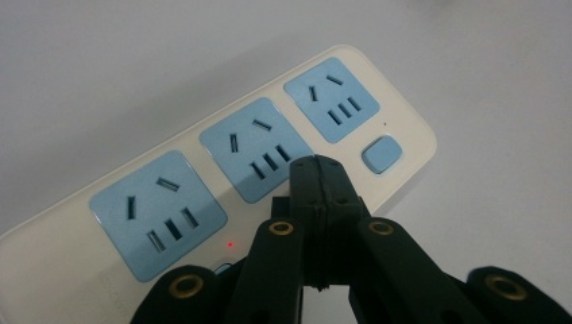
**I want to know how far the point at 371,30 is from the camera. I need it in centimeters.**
About 18.9 cm.

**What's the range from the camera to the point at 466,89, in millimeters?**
About 188 mm.

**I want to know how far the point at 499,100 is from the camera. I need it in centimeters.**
About 19.0 cm.

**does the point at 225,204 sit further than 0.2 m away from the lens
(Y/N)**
N.

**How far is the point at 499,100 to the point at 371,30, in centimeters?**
About 9.6 cm.

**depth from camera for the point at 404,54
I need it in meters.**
About 0.188 m.

